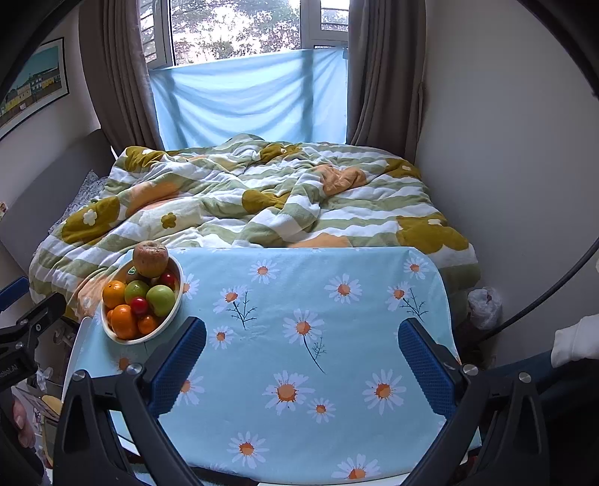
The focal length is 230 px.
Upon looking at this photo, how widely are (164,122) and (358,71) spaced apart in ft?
4.303

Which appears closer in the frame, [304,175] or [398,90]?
[304,175]

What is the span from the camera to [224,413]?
0.816ft

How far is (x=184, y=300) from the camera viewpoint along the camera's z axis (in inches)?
14.57

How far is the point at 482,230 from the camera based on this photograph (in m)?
0.687

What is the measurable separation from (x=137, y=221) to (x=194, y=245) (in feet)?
1.128

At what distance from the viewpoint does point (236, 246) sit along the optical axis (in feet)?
2.029

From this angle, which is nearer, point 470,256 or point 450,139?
point 470,256

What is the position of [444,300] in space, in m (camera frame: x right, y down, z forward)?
(0.243, 0.075, 0.327)

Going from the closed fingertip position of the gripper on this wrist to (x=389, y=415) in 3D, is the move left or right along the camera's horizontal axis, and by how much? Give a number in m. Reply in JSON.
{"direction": "right", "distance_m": 0.121}

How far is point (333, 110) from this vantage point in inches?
50.52

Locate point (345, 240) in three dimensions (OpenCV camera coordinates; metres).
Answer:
(0.134, -0.043, 0.662)

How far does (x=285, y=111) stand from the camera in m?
1.280

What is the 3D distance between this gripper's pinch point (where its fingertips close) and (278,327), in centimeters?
22.7

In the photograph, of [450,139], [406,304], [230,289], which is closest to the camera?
[406,304]

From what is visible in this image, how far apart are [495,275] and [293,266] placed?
2.474ft

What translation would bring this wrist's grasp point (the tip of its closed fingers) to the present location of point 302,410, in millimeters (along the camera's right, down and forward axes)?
(3, 169, 127)

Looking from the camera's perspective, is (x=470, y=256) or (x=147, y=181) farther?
(x=147, y=181)

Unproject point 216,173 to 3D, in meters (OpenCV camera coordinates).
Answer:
(-0.372, -0.369, 0.938)

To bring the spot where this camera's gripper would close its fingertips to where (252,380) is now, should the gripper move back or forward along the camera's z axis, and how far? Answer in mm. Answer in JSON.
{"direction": "forward", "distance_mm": 156}

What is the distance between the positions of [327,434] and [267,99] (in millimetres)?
1596

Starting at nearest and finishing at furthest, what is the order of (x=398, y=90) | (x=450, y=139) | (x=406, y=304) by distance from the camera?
1. (x=406, y=304)
2. (x=450, y=139)
3. (x=398, y=90)

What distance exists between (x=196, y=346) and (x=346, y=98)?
1579 millimetres

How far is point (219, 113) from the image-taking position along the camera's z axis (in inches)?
49.54

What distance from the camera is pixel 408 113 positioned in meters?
1.084

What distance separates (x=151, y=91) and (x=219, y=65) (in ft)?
1.531

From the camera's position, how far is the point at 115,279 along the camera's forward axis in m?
0.361
